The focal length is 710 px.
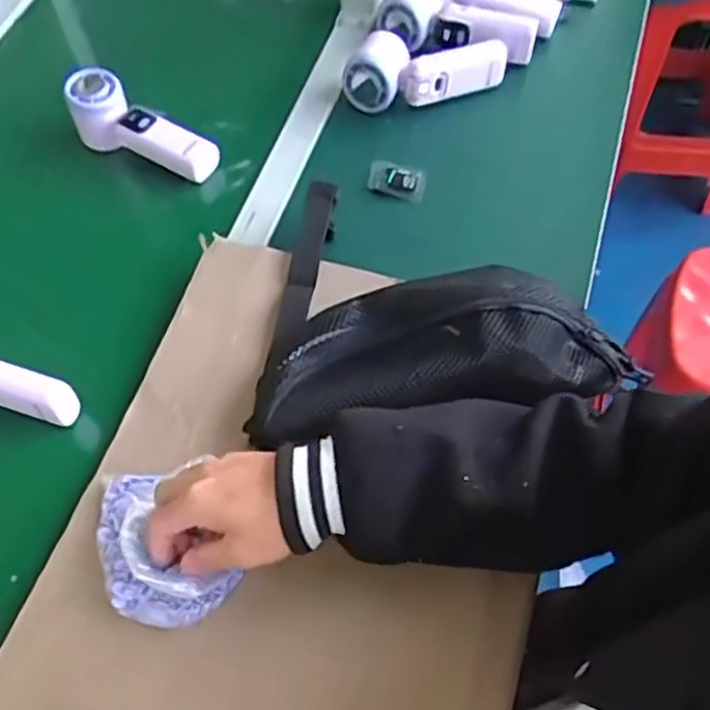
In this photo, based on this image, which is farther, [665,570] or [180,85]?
[180,85]

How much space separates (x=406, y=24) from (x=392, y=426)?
576 millimetres

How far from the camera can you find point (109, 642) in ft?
1.59

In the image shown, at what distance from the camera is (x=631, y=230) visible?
1.72m

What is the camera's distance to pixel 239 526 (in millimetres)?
427

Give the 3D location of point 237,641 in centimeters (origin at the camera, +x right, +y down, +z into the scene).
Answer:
(-8.9, 21.8, 50.2)

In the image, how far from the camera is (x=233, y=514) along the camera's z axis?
0.42m

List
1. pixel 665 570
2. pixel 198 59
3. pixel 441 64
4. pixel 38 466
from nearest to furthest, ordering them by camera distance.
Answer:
pixel 665 570
pixel 38 466
pixel 441 64
pixel 198 59

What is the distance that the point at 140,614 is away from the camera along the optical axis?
460 millimetres

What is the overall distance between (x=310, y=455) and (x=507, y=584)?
0.18 metres

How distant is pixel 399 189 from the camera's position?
0.74 meters

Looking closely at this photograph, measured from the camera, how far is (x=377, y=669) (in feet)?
1.63

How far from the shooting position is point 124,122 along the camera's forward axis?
2.551 ft

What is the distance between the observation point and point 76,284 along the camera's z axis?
859 mm

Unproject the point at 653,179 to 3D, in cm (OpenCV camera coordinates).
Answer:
(67.2, -36.9, 171.8)

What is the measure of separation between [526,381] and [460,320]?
0.07 meters

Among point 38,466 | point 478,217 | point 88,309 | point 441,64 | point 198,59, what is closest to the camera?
point 38,466

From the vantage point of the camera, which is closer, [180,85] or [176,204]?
[176,204]

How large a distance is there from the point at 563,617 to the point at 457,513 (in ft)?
0.49

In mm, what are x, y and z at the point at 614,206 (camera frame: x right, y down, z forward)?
(576, -306, 1681)

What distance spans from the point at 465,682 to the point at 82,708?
0.919ft

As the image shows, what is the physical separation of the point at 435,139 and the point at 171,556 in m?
0.58

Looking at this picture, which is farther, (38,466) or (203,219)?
(203,219)
